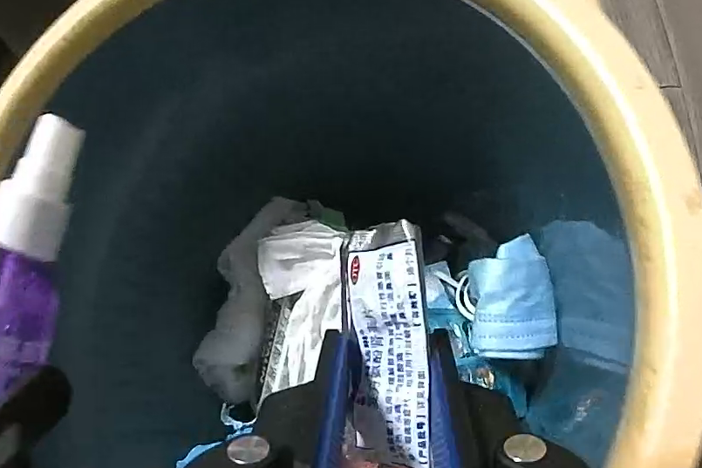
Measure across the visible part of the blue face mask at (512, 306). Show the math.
Actual size ~ 5.3 cm
Endpoints: (509, 241), (515, 360)
Apparent size = sqrt((515 - 509)**2 + (360 - 241)**2) = 119 px
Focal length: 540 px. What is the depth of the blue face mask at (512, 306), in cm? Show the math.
Distance = focal length * actual size / apparent size = 540 * 5.3 / 119 = 24.1 cm
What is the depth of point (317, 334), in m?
0.268
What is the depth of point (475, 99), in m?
0.192
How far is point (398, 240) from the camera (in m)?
0.123
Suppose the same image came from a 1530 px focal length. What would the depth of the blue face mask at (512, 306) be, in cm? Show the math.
Distance = focal length * actual size / apparent size = 1530 * 5.3 / 119 = 68.1 cm
